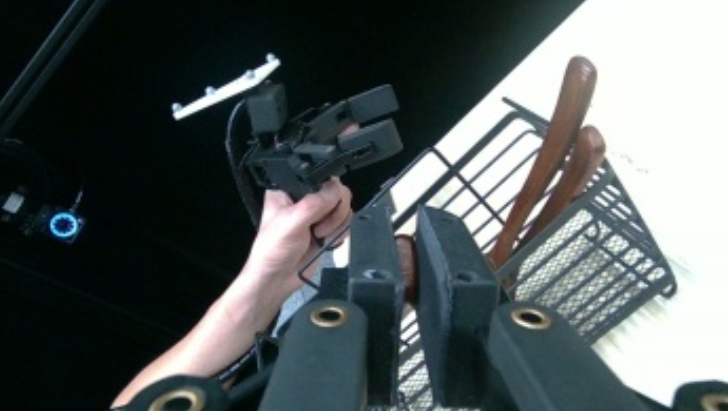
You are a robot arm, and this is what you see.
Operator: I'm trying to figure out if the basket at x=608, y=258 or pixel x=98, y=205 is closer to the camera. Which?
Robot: basket at x=608, y=258
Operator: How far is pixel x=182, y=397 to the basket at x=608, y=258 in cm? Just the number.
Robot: 31.6
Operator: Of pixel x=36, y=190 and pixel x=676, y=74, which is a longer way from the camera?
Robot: pixel x=36, y=190
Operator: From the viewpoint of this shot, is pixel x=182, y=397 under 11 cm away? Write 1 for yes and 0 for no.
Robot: 1
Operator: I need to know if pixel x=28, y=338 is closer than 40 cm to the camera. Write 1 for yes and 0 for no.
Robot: 0
